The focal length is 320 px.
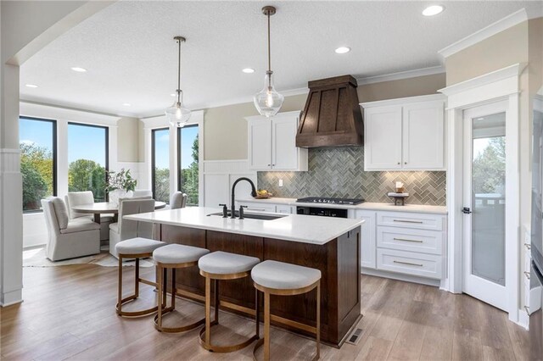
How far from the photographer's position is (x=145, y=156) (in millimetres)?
7434

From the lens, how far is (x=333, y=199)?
15.3ft

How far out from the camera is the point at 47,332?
2611mm

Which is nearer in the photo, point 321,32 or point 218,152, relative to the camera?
point 321,32

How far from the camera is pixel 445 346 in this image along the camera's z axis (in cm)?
243

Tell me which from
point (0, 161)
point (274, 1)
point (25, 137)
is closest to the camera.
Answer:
point (274, 1)

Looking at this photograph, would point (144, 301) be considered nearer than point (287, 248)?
No

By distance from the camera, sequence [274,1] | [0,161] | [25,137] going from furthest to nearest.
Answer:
1. [25,137]
2. [0,161]
3. [274,1]

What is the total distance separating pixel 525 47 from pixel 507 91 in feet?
1.26

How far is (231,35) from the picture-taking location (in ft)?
10.4

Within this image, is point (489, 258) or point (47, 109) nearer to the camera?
point (489, 258)

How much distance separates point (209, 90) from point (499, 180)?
166 inches

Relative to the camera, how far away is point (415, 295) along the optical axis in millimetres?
3492

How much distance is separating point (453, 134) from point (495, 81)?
675mm

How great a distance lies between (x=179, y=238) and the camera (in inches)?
132

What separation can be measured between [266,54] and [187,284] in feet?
8.89

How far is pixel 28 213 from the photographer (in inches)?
227

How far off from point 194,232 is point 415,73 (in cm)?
350

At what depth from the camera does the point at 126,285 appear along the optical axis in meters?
3.71

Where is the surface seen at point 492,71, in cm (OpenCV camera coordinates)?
(212, -104, 305)

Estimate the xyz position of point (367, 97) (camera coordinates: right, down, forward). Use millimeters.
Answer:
(1404, -1206, 4648)

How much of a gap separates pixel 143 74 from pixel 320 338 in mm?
3970

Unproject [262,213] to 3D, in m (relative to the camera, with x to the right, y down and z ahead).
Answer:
(-0.09, 0.34, 3.24)
